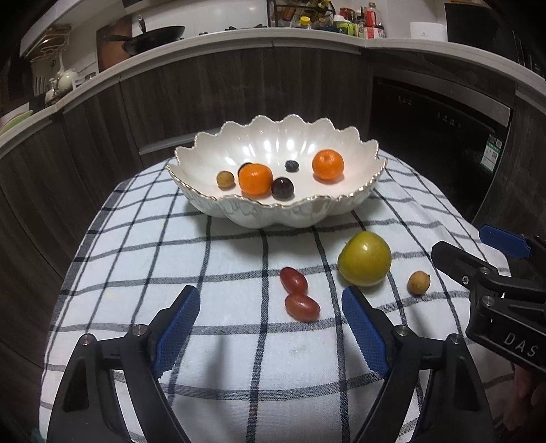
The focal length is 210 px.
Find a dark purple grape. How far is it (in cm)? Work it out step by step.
Position in the image: (283, 187)
Edges: (271, 189), (293, 188)
Apparent span = sqrt((293 - 271)^2 + (189 - 188)^2) = 22 px
True span: about 2.8 cm
Distance = focal length * true span / apparent span = 210 * 2.8 / 22 = 26.7 cm
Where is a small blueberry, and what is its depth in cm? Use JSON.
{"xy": [292, 165], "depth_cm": 30.1}
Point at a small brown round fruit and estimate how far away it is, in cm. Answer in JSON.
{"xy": [225, 179], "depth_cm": 27.3}
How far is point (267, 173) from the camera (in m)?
0.253
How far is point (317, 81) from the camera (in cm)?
63.0
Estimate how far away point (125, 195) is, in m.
0.309
